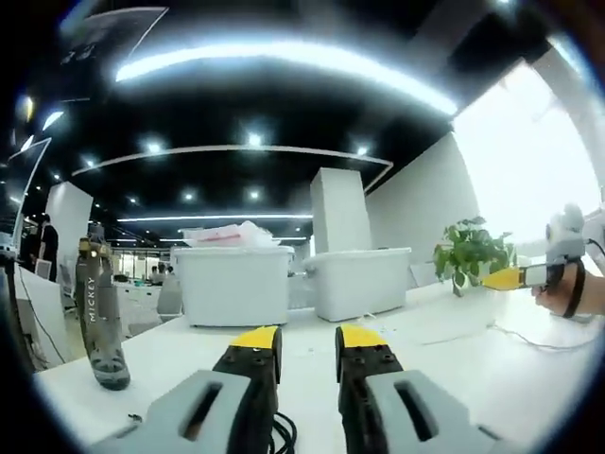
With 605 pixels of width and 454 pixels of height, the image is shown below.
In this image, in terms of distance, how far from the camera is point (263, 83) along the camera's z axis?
1.818 m

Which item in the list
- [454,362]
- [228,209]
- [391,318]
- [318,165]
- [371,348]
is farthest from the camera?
[228,209]

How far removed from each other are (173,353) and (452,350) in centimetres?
57.4

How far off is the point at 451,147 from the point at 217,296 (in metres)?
3.163

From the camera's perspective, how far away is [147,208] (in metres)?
3.924

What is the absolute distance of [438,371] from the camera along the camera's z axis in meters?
0.197

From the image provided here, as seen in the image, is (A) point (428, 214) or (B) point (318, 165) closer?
(A) point (428, 214)

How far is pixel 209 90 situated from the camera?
1740mm

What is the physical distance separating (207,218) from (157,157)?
2.330 metres

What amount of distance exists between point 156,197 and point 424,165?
18.315 ft

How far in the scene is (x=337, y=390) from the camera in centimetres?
21.7

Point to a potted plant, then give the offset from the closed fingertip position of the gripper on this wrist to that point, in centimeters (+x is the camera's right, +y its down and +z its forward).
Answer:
[469, 253], offset (63.5, 4.3, 47.5)

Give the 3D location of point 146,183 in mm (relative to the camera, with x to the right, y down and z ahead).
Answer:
(-3510, -992, 3127)

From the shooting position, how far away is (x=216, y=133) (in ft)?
8.106

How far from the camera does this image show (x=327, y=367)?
298 mm

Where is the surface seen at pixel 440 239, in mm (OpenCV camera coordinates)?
(1924, 141, 2490)

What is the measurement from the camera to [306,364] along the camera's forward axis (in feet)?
1.046

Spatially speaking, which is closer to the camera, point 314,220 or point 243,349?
point 243,349
